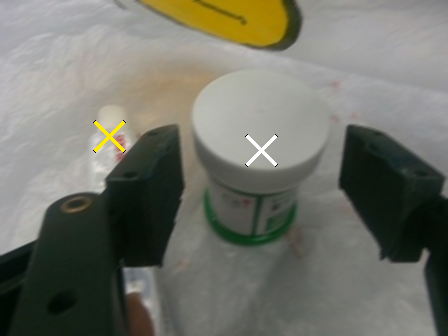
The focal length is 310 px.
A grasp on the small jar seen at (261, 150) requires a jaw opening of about 3.3 cm.
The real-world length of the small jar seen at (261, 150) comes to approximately 6.3 cm.
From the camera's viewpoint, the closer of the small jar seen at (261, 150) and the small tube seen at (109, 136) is the small jar.
